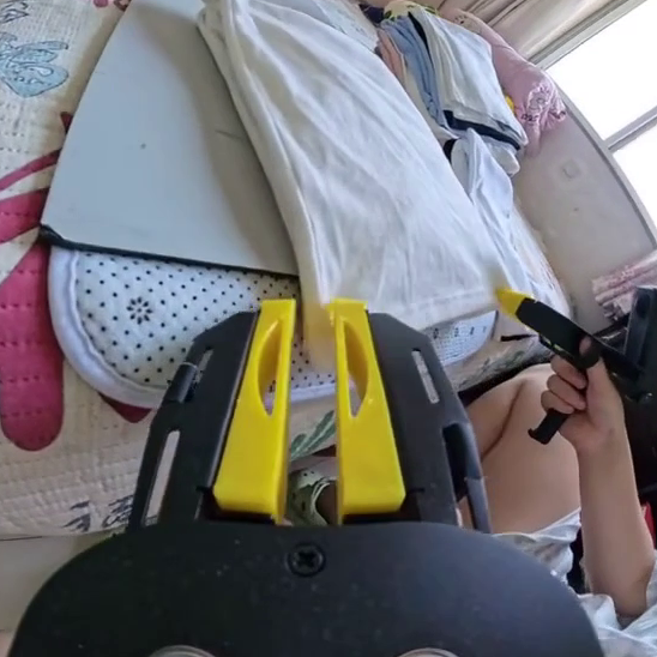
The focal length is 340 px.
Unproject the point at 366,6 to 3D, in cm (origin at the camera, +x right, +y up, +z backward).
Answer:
(22.4, 169.1, -125.7)

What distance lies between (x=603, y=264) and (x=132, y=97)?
1.752 m

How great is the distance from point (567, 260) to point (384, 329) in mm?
1680

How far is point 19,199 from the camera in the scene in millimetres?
89

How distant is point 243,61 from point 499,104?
639mm

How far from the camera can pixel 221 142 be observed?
0.166m

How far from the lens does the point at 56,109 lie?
0.110 metres

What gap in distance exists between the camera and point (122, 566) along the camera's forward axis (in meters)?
0.044

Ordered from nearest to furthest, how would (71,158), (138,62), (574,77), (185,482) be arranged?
1. (185,482)
2. (71,158)
3. (138,62)
4. (574,77)

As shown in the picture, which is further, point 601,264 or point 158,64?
point 601,264

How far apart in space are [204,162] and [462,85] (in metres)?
0.606

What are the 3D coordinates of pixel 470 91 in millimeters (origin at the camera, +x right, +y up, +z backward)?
(281, 446, -512)

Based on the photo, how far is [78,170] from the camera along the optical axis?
0.105m

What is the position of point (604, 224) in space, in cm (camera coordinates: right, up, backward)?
(128.9, 44.1, -119.9)

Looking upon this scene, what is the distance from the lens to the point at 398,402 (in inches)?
3.28

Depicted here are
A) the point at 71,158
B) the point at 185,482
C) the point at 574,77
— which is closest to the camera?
the point at 185,482

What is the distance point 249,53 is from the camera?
0.172m

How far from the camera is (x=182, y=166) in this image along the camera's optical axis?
0.470 ft

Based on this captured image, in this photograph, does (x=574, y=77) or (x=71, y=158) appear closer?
(x=71, y=158)

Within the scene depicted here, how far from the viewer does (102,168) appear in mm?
113

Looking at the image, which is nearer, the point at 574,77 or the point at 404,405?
the point at 404,405

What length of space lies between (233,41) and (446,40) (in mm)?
609

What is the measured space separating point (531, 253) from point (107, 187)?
110.4 centimetres
